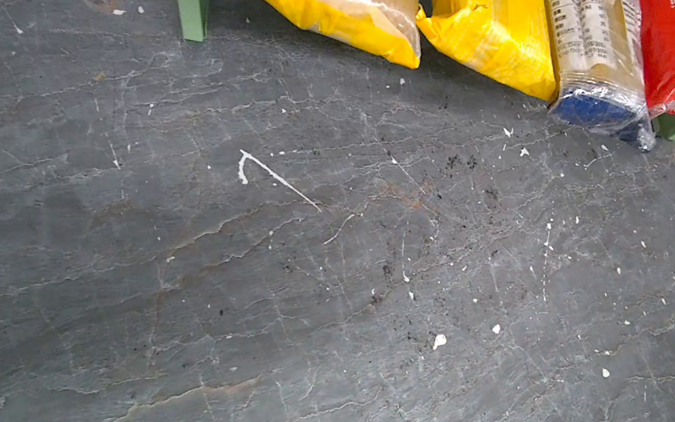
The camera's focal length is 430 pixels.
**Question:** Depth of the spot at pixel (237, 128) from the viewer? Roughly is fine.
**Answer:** Roughly 34 cm.

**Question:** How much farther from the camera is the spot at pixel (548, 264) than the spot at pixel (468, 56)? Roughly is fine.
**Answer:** Estimated 13 cm.

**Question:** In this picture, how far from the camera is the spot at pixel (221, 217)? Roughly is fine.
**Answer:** Close to 32 cm.

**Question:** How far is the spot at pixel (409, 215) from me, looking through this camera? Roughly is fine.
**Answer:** Close to 35 cm.

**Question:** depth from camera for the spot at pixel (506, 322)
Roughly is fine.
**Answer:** I'd say 33 cm.

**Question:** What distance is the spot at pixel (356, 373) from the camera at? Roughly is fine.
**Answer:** Close to 29 cm.

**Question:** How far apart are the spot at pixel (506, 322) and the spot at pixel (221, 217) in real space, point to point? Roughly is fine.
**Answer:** approx 23 cm

